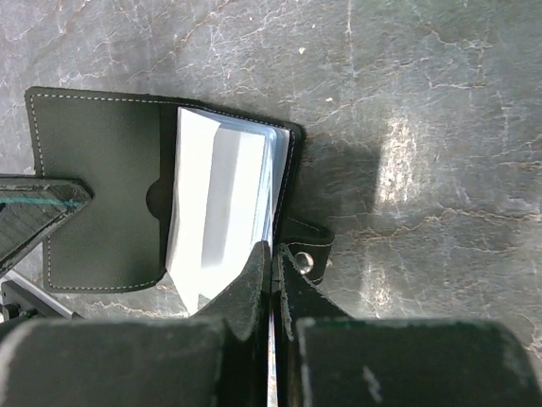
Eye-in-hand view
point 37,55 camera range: 31cm
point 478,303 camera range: 14cm
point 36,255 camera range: 38cm
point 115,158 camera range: 19cm
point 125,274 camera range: 21cm
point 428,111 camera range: 14cm
